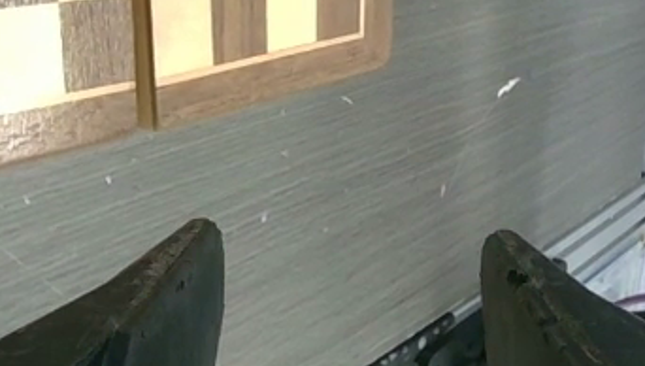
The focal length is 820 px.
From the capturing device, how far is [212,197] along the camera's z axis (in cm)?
37.6

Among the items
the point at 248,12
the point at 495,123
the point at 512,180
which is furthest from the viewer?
the point at 512,180

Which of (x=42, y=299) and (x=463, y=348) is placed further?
(x=463, y=348)

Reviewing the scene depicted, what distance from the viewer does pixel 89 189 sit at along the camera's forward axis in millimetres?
326

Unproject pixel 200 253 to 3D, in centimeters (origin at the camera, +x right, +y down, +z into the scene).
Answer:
(-1.8, 1.1, 12.6)

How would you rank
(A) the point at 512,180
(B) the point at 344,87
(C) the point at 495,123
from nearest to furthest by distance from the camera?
(B) the point at 344,87, (C) the point at 495,123, (A) the point at 512,180

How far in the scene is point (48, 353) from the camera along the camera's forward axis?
8.5 cm

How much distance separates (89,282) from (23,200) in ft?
0.162

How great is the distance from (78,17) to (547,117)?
423mm

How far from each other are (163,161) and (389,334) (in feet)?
0.757

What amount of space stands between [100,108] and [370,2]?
0.149 m

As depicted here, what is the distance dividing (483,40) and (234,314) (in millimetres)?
238

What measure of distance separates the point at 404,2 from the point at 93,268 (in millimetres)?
218

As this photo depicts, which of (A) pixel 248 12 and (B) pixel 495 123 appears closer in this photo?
(A) pixel 248 12

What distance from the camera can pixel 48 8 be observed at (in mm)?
263

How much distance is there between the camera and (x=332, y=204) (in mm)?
445

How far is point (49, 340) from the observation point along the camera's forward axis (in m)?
0.090

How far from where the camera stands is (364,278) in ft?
1.594

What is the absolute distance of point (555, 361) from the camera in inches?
3.32

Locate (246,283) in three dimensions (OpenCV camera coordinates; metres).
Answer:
(-0.037, 0.049, 0.410)

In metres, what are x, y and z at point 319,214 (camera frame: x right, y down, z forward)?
(-0.001, 0.016, 0.437)

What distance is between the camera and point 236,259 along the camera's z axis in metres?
0.399
